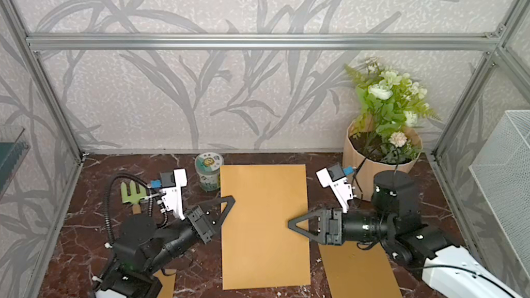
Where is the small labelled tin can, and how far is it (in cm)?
(208, 165), 108.6 cm
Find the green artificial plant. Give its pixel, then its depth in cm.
(391, 107), 92.6 cm
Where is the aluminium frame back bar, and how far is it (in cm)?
(269, 40), 97.0 cm
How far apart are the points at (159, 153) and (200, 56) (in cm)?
36.3
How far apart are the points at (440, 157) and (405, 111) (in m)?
0.424
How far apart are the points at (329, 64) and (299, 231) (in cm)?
55.1
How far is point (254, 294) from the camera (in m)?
0.930
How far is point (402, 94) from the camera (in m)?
0.931
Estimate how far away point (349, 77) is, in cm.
102.8
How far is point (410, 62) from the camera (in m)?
1.036
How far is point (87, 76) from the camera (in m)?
1.055
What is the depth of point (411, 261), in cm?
58.5
